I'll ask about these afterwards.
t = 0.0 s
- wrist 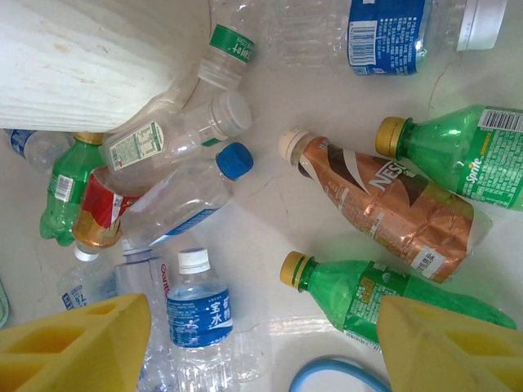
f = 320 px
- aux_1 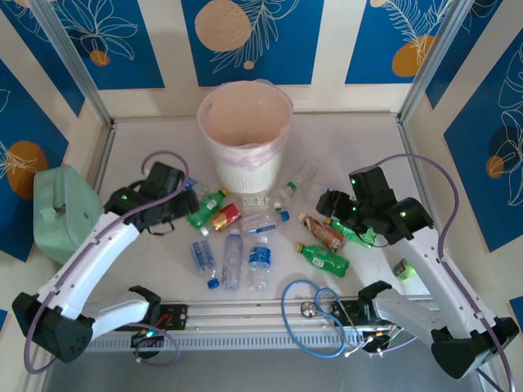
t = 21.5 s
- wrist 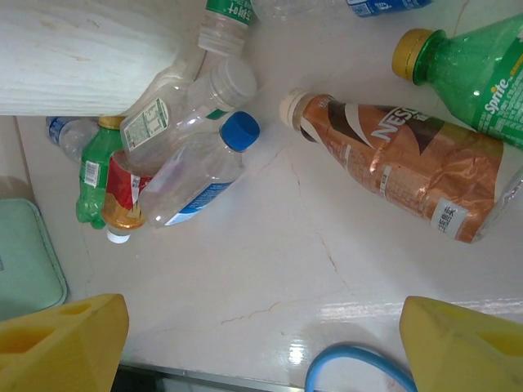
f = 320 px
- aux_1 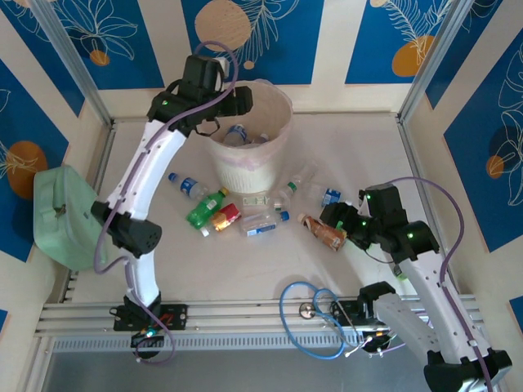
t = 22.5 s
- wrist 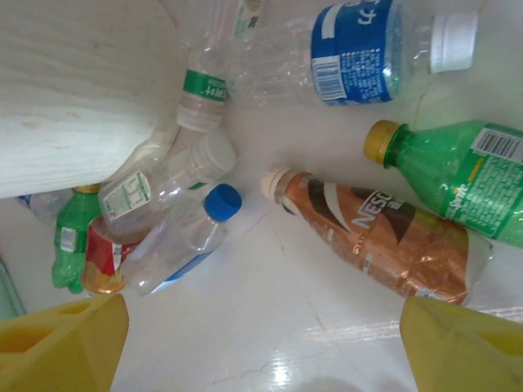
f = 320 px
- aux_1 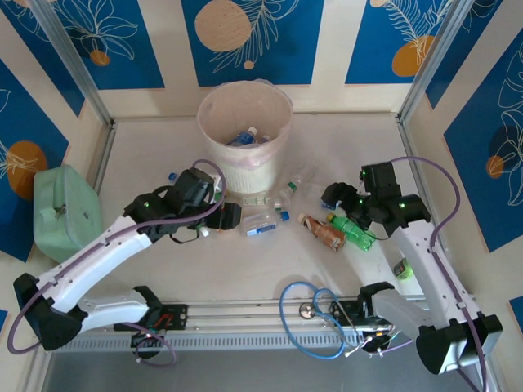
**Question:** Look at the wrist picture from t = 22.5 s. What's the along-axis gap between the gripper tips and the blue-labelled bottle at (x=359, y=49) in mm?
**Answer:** 135 mm.

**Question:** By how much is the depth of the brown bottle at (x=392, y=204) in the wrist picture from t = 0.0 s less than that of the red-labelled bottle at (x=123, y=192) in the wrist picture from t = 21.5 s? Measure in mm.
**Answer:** 155 mm.

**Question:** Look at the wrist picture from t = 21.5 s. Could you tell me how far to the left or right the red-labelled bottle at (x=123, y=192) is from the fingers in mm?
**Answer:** Left by 160 mm.

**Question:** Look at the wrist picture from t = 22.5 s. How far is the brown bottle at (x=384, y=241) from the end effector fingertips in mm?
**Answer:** 125 mm.

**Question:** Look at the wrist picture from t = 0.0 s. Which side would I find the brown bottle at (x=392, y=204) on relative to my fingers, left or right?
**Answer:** Right.

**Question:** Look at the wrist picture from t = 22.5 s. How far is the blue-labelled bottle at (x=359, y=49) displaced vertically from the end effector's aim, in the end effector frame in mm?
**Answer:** Up by 65 mm.

